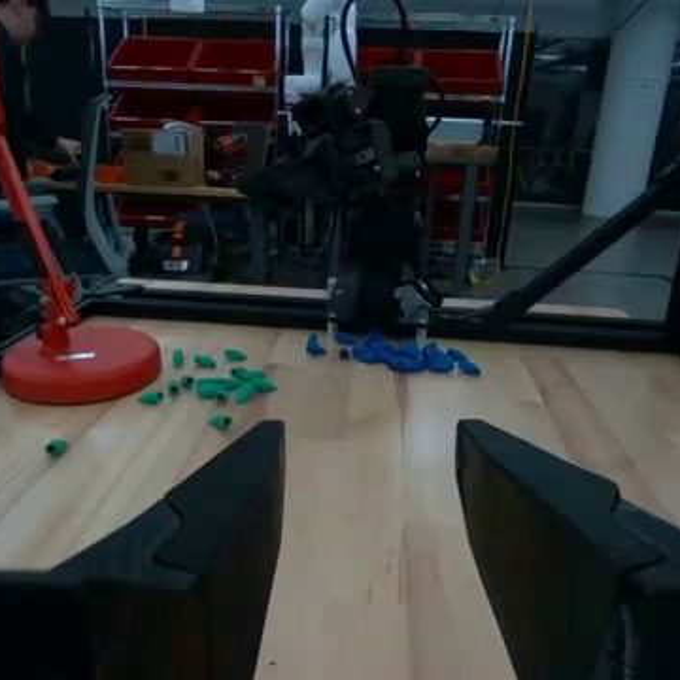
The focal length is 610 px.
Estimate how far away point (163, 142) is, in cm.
272.8
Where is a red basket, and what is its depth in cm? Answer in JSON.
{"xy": [148, 57], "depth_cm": 416.7}
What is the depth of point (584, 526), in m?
0.068
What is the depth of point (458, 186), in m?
3.268
